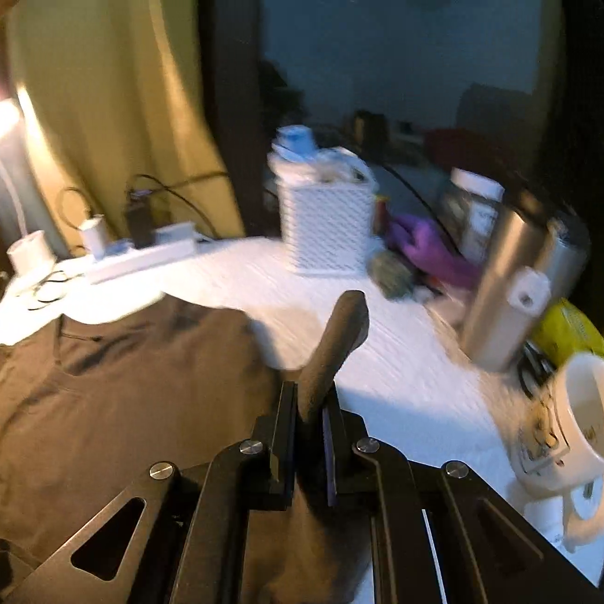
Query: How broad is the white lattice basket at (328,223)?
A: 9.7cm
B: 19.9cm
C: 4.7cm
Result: A
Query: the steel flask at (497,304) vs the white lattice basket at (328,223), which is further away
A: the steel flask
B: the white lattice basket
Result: B
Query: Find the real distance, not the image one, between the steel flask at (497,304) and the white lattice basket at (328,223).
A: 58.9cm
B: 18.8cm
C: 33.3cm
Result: B
